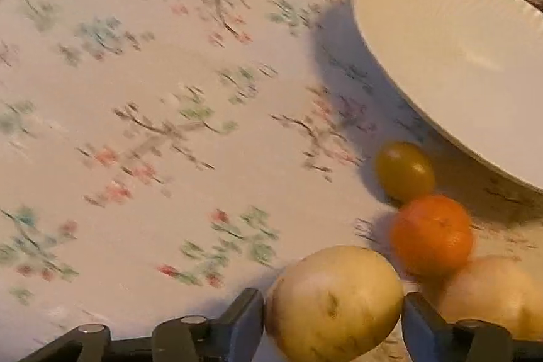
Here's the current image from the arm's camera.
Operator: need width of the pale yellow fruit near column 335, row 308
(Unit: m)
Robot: 0.044 metres
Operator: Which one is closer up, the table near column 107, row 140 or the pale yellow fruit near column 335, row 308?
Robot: the pale yellow fruit
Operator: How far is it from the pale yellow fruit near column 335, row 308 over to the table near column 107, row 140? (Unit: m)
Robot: 0.143 metres
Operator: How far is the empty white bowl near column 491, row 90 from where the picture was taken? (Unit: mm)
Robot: 315 millimetres
